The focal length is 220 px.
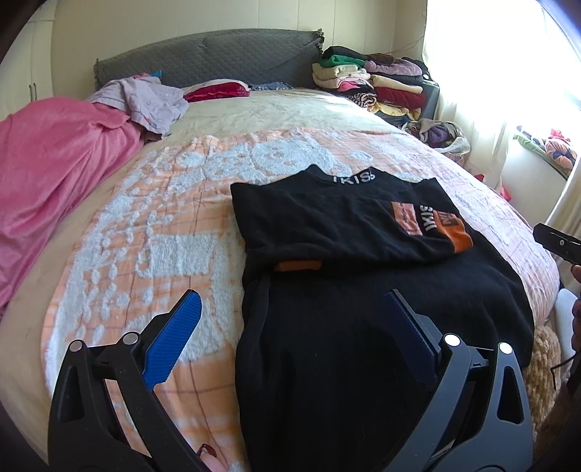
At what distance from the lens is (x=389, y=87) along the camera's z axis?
140.3 centimetres

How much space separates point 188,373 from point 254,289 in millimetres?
103

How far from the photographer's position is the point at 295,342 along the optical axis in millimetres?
164

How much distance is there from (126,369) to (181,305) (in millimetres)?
46

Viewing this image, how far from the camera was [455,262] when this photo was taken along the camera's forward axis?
248 millimetres

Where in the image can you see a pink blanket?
(47,174)

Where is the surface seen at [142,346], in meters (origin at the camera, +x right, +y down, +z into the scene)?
(-0.055, 0.043, 0.062)

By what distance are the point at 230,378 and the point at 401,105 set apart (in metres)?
2.018

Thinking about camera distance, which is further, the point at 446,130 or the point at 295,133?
the point at 446,130

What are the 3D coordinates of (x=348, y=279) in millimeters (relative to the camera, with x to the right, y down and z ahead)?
(61, 51, 228)

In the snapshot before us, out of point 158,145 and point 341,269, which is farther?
point 158,145

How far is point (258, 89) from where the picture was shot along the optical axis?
1.511 meters

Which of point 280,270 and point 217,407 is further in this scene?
point 280,270

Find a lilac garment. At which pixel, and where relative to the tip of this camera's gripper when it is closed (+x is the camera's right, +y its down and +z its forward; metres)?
(145,98), offset (-0.593, -0.581, 0.525)

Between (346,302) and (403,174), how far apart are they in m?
0.386

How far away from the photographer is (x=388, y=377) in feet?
0.485

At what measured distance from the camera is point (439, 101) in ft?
4.560

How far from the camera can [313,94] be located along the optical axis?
134.8cm

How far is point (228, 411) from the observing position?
129 millimetres
